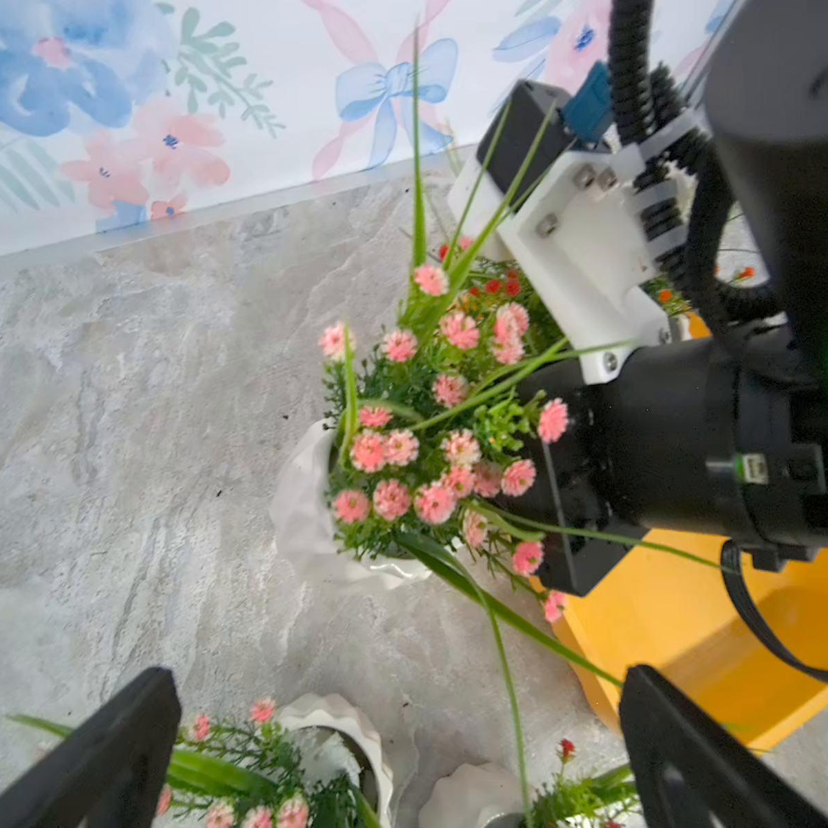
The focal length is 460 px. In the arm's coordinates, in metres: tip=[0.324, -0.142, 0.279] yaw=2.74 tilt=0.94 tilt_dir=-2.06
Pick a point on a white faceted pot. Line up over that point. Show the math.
White faceted pot: pixel (330, 714)
Going straight down, the gripper lands at: (356, 673)
Error right in the image ≈ -0.016 m
Error up in the image ≈ -0.018 m
Image right, in the arm's axes = (cos(yaw), sin(yaw)) = (cos(2.74), sin(2.74)) = (-0.920, 0.391)
Image up, in the arm's axes = (-sin(yaw), cos(yaw)) = (-0.391, -0.920)
Move = error right × image right + error up × image up = -0.016 × (-0.920, 0.391) + (-0.018) × (-0.391, -0.920) = (0.022, 0.010) m
Goal = tip + move = (0.324, -0.142) + (0.022, 0.010) = (0.346, -0.132) m
Distance to move = √(0.022² + 0.010²) = 0.024 m
Lined up already (within 0.02 m)? 0.024 ≥ 0.02, so no
